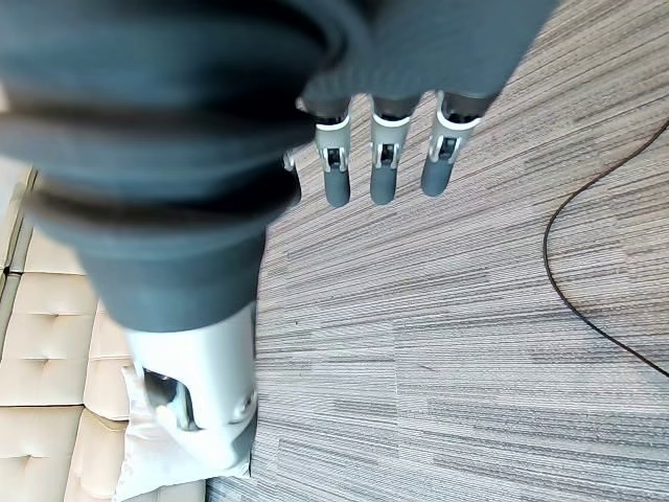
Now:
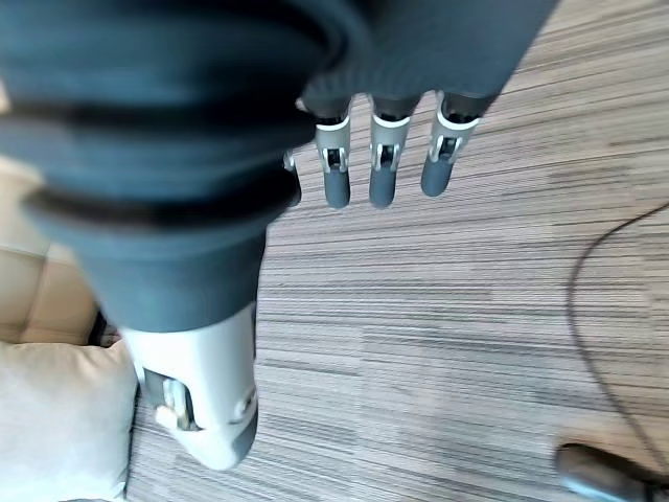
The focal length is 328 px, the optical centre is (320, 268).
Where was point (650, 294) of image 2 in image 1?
[626, 249]
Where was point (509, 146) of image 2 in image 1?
[487, 145]
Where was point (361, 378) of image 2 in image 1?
[396, 362]
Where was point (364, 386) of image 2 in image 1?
[399, 369]
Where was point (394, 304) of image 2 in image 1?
[414, 298]
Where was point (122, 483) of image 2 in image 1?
[247, 464]
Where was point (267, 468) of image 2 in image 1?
[339, 441]
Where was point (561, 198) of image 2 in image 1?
[536, 179]
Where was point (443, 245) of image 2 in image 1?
[445, 241]
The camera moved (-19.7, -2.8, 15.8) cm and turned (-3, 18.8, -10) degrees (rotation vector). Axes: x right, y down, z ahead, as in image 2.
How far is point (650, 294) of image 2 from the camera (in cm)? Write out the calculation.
In image 1: (626, 249)
Lens distortion: small
Corrected for the turn = (626, 249) rotated by (3, -18.8, 10) degrees = (468, 272)
Shift in x = 468 - 650 = -182 px
Pixels from centre = 468 - 320 = 148 px
Depth = (focal length * move right - pixels from centre * move ahead) / shift = (328 * (-19.7) - 148 * 15.8) / (-182) = (-6461.6 - 2338.4) / (-182) = -8800 / (-182) = 48.4 cm
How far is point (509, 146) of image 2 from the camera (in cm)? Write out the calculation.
In image 1: (487, 145)
Lens distortion: small
Corrected for the turn = (487, 145) rotated by (3, -18.8, 10) degrees = (387, 159)
Shift in x = 387 - 509 = -122 px
Pixels from centre = 387 - 320 = 67 px
Depth = (focal length * move right - pixels from centre * move ahead) / shift = (328 * (-19.7) - 67 * 15.8) / (-122) = (-6461.6 - 1058.6) / (-122) = -7520.2 / (-122) = 61.6 cm
